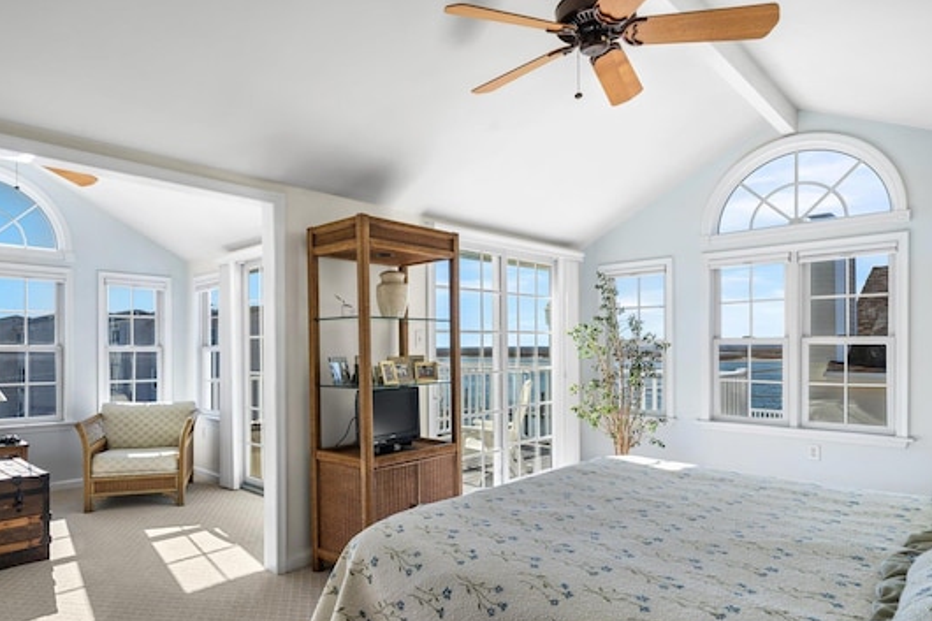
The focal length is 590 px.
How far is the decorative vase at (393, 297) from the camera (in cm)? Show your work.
Edges: (392, 269), (392, 318)
Physical size ≈ 31.3 cm
Size in the image = 318 − 269 = 49 px
Distance = focal length × physical size ÷ size in the image = 590 × 31.3 ÷ 49 = 376.9 cm
